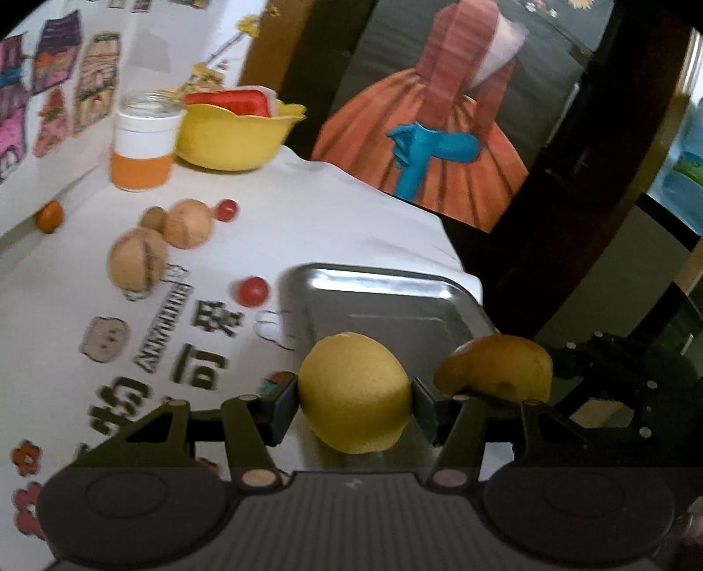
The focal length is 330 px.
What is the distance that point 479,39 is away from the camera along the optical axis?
0.554 metres

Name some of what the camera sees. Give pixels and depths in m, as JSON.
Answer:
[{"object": "steel tray", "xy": [395, 302], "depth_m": 0.311}, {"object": "yellow lemon", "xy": [351, 390], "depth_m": 0.135}, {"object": "yellow-brown pear", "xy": [496, 369], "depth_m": 0.157}]

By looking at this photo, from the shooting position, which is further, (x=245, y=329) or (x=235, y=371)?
(x=245, y=329)

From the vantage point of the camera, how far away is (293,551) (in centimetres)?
3.7

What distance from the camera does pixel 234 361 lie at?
0.200 metres

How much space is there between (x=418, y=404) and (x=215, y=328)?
0.491ft

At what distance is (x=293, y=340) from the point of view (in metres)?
0.230

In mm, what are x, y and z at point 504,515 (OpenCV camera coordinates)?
(25, 36, 43)

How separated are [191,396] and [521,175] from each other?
98.1cm

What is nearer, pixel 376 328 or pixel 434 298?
pixel 376 328

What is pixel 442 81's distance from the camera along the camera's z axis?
2.089 feet

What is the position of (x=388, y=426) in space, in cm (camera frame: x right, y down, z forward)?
(1.5, 5.3, 13.6)

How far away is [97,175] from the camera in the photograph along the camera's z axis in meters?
0.256

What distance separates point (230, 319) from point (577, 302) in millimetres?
828

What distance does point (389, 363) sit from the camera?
0.480ft

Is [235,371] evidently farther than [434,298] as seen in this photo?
No

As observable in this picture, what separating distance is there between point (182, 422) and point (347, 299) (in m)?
0.219

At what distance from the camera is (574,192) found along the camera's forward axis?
0.768 meters
